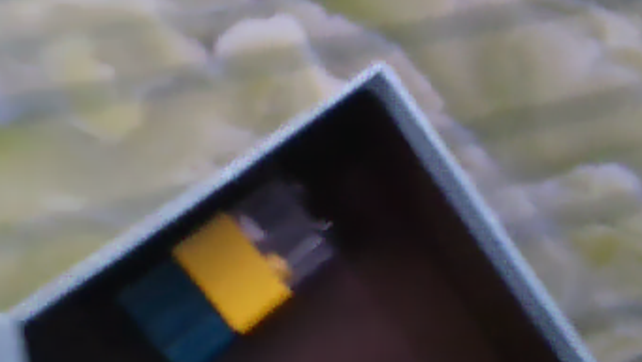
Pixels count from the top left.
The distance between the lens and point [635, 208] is 12.4 inches.
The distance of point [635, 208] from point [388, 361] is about 4.4 inches.
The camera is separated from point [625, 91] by 12.5 inches.
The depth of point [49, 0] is 11.1 inches.
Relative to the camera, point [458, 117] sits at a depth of 12.0 inches.
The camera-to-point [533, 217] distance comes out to 12.1 inches.
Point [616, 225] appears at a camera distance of 12.3 inches.
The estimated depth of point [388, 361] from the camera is 11.4 inches.
